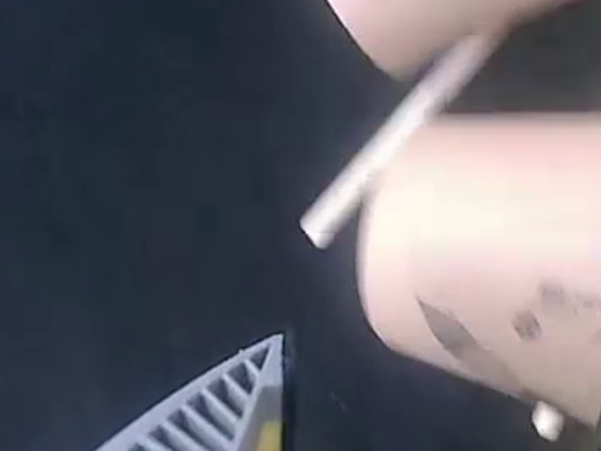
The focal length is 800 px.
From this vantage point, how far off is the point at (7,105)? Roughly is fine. about 13 in
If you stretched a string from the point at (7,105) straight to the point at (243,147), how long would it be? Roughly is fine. about 4 in
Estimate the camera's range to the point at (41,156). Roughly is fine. about 12 in
